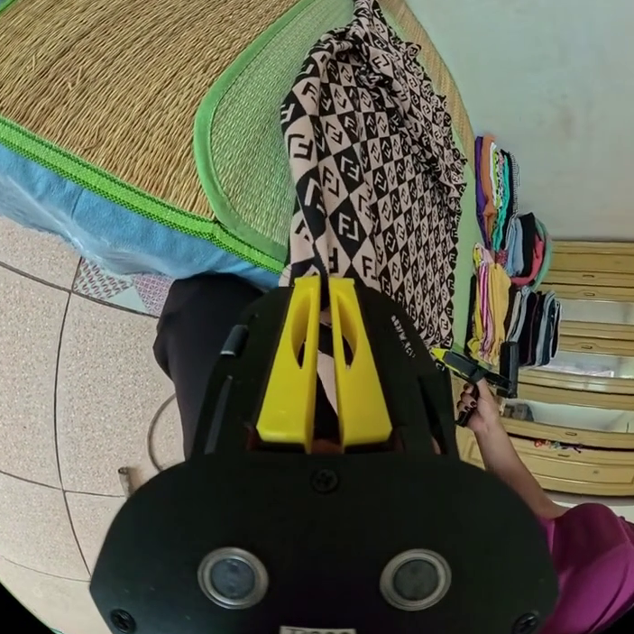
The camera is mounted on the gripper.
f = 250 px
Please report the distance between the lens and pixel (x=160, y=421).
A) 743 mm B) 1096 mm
A) 743 mm
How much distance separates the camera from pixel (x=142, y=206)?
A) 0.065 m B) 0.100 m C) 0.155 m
C) 0.155 m
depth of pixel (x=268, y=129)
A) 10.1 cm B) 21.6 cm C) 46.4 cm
B) 21.6 cm
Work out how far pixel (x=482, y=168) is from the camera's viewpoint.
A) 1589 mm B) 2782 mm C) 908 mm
C) 908 mm
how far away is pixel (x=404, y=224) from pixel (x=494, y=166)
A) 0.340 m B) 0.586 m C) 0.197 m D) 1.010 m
D) 1.010 m
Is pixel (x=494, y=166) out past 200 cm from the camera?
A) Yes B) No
B) No
